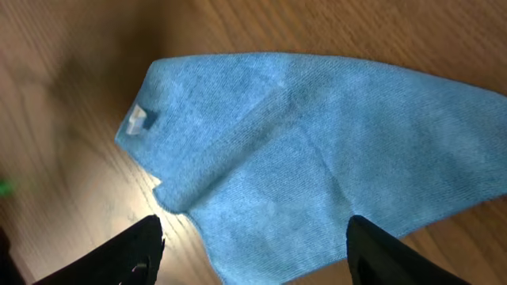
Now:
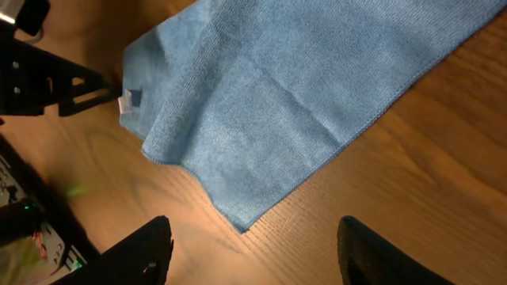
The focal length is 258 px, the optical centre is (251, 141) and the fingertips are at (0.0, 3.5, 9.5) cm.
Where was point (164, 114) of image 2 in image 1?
[199, 164]
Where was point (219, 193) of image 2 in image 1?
[223, 254]
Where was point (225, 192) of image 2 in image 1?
[232, 256]
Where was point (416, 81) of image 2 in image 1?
[457, 215]
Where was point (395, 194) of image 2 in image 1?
out of view
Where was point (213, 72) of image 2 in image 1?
[265, 135]
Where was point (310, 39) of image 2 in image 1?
[374, 141]
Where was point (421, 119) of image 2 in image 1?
[448, 244]
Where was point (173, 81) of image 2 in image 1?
[205, 120]
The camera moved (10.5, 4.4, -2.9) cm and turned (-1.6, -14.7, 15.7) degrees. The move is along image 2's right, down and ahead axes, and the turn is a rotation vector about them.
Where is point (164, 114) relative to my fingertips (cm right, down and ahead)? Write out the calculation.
Match in image 1: (199, 164)
Lens distortion: small
With the camera's turn undone = (199, 164) rotated by (1.6, 14.7, -15.7) degrees = (272, 161)
Parallax in x = 272 - 164 = 108 px
Pixels from centre = 272 - 251 = 21 px
Depth = (focal length * move right - pixels from centre * move ahead) / parallax = (258 * 10.5 - 21 * (-2.9)) / 108 = (2709 - (-60.9)) / 108 = 2769.9 / 108 = 25.6 cm
Right of the camera = (x - centre x) * depth / focal length = (164 - 251) * 25.6 / 258 = -8.6 cm
Down from the camera = (y - centre y) * depth / focal length = (114 - 141) * 25.6 / 258 = -2.7 cm
From the fingertips = (right, down, depth) - fingertips = (-8.6, -2.7, 25.6) - (0.0, 3.5, 9.5) = (-8.6, -6.2, 16.1) cm
Between the fingers? no
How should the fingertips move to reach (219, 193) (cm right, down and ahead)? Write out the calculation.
Match in image 1: (223, 254)
Lens distortion: small
With the camera's turn undone = (223, 254) rotated by (1.6, 14.7, -15.7) degrees = (320, 242)
Parallax in x = 320 - 219 = 101 px
Pixels from centre = 320 - 251 = 69 px
Depth = (focal length * move right - pixels from centre * move ahead) / parallax = (258 * 10.5 - 69 * (-2.9)) / 101 = (2709 - (-200.1)) / 101 = 2909.1 / 101 = 28.8 cm
Right of the camera = (x - centre x) * depth / focal length = (219 - 251) * 28.8 / 258 = -3.6 cm
Down from the camera = (y - centre y) * depth / focal length = (193 - 141) * 28.8 / 258 = 5.8 cm
From the fingertips = (right, down, depth) - fingertips = (-3.6, 5.8, 28.8) - (0.0, 3.5, 9.5) = (-3.6, 2.3, 19.3) cm
Between the fingers? no
